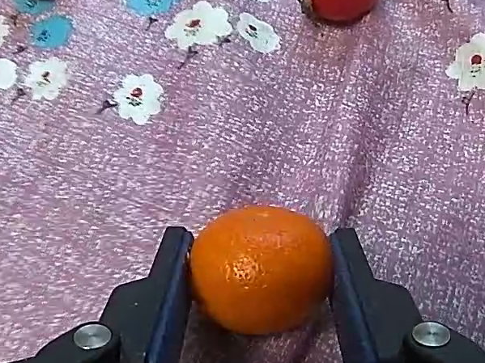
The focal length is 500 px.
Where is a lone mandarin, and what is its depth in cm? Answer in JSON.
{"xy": [261, 269], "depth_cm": 10.1}
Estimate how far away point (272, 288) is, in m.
0.10
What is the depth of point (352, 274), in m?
0.10
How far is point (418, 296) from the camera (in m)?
0.13
